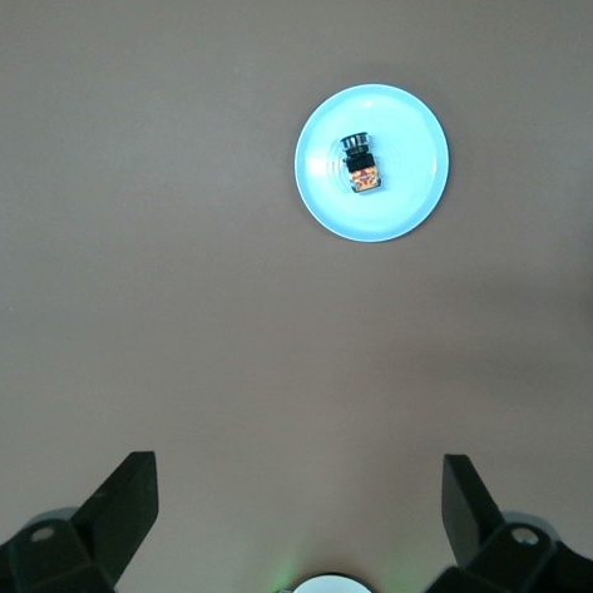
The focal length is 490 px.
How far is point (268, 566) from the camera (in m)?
0.724
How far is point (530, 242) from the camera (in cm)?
60.1
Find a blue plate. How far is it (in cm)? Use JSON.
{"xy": [408, 148], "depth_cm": 58.9}
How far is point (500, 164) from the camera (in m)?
0.588
